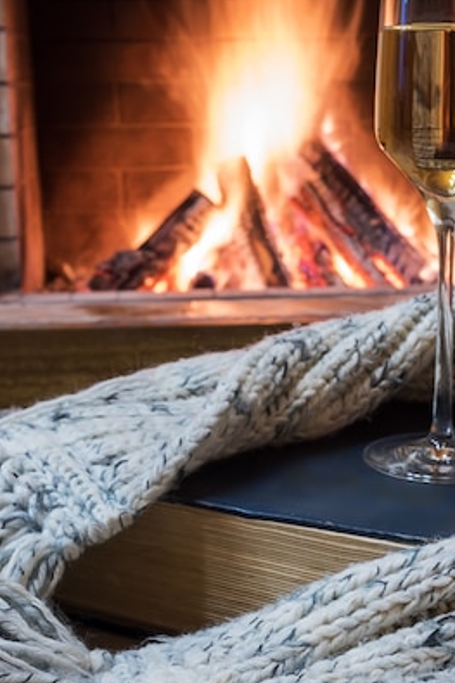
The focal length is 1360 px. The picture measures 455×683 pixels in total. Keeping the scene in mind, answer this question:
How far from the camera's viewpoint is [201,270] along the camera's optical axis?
235cm

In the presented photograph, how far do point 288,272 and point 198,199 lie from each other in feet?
0.66

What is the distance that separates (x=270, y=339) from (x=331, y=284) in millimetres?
1546

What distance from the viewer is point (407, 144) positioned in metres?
0.73

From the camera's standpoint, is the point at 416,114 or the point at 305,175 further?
the point at 305,175

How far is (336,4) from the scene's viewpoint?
237cm

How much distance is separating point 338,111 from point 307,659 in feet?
6.33

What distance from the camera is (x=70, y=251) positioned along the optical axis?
2.44 metres

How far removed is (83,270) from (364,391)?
168 cm

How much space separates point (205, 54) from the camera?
7.80 feet

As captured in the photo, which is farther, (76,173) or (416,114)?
(76,173)

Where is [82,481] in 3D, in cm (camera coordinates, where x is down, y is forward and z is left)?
(7, 69, 7)

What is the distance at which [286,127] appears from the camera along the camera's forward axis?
241 cm

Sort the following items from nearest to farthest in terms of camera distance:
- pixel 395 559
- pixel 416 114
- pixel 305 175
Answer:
pixel 395 559, pixel 416 114, pixel 305 175

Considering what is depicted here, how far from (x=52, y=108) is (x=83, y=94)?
61mm

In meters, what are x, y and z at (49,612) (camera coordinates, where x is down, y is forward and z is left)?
(0.12, 0.61, 0.08)

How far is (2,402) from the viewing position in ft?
6.35

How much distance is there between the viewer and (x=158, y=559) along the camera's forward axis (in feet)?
2.25

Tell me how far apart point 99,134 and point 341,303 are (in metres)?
0.58

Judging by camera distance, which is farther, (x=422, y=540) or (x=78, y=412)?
(x=78, y=412)

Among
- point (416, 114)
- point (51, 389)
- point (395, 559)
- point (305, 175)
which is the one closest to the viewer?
point (395, 559)

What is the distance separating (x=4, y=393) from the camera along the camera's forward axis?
199 centimetres

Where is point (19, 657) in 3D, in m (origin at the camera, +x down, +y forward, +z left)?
(0.13, 0.58, 0.09)
